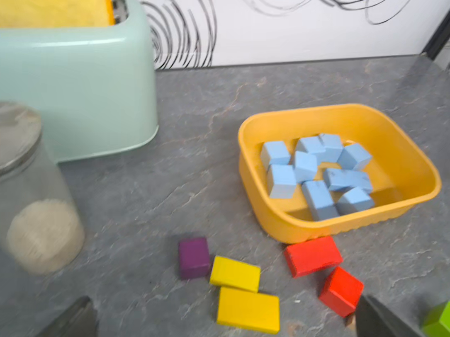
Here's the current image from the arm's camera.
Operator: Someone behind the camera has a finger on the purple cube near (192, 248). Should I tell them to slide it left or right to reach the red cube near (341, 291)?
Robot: right
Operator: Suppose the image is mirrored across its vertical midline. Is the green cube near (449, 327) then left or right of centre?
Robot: left
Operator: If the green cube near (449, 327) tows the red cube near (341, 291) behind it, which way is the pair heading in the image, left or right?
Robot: right
